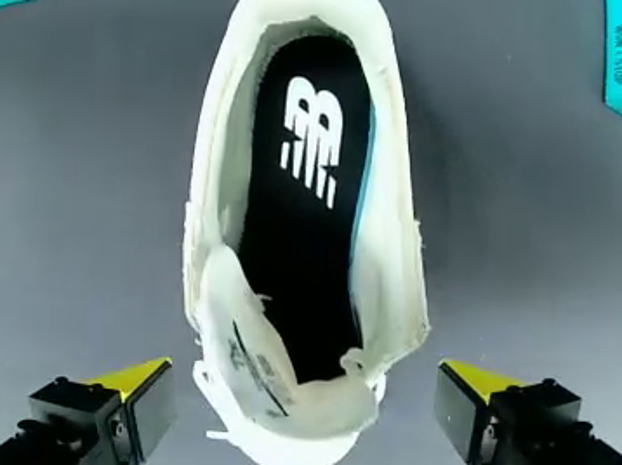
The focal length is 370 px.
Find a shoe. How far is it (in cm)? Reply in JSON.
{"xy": [304, 292], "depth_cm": 17.4}
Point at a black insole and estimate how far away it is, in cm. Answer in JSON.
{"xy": [311, 127], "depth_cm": 16.0}
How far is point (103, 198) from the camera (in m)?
0.205
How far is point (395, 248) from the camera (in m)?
0.128
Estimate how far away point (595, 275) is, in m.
0.241
